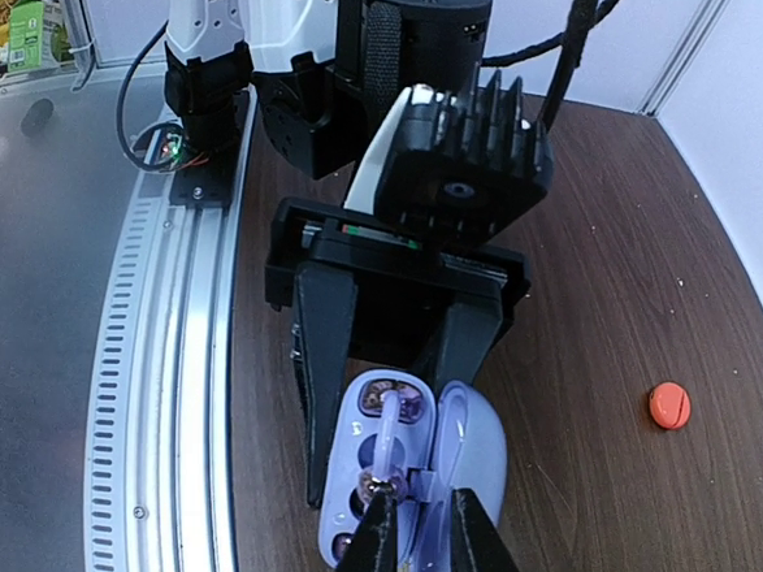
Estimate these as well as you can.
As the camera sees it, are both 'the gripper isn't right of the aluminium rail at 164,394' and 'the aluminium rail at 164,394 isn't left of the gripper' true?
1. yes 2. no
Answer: 2
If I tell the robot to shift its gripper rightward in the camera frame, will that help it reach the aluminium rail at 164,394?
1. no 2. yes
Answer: 1
